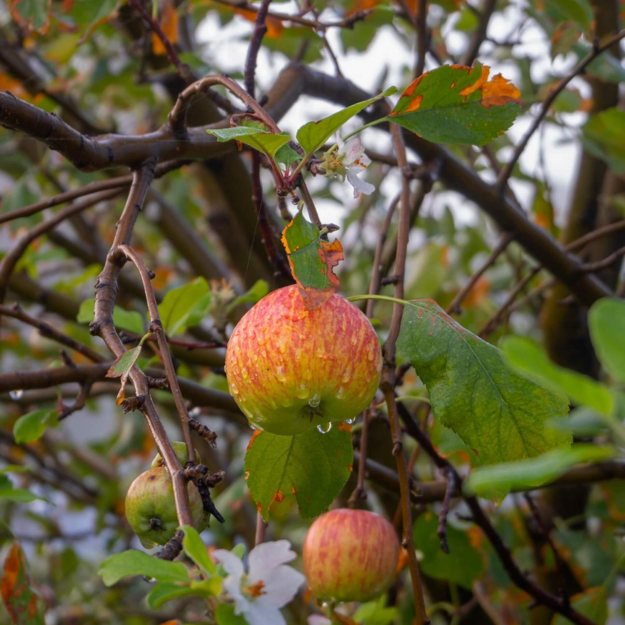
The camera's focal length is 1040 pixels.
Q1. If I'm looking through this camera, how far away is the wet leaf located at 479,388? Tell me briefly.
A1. Roughly 46.9 centimetres.

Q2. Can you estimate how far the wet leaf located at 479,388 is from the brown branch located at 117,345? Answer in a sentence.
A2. It's about 16.1 centimetres.

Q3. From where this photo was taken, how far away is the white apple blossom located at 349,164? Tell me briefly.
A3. Maybe 48.7 centimetres.

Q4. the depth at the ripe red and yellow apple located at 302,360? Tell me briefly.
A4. Depth: 43.2 centimetres.

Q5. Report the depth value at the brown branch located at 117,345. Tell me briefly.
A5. Somewhere near 44.3 centimetres.

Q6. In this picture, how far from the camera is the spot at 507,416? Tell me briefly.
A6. Roughly 46.0 centimetres.

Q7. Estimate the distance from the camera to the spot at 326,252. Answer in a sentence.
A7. That's 43.4 centimetres.

